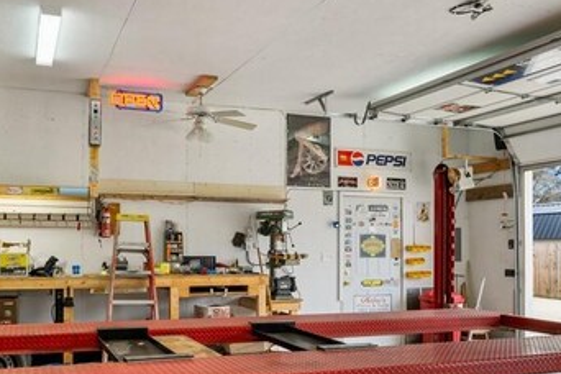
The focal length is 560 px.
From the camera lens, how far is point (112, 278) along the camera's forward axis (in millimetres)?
5810

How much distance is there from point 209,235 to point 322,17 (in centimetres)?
344

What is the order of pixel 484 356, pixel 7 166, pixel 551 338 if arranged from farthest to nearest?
pixel 7 166
pixel 551 338
pixel 484 356

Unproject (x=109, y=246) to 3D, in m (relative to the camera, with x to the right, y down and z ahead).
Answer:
(-2.10, 0.73, 6.67)

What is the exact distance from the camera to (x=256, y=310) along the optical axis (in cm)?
658

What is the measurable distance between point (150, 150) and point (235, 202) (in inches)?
50.7

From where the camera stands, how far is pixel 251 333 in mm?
3175

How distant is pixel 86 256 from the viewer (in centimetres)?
654

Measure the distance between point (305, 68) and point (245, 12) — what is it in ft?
5.09

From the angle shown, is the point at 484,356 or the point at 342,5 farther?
the point at 342,5

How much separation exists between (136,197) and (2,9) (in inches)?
111

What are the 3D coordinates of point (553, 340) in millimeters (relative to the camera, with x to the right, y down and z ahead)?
(1426, 813, 3020)

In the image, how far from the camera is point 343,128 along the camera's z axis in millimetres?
8095

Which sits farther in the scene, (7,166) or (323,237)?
(323,237)

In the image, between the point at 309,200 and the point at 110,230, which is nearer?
the point at 110,230

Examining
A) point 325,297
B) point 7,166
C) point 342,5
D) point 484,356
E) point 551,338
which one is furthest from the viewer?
point 325,297

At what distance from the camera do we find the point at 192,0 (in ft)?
14.0

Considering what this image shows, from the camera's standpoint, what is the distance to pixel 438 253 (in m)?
4.99

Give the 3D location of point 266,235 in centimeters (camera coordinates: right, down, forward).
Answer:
(-20, 65, 737)

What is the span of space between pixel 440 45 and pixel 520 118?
2696mm

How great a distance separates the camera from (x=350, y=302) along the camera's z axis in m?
7.90

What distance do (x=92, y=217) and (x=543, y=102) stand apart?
5.30 metres

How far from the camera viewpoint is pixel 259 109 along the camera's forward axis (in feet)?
25.1
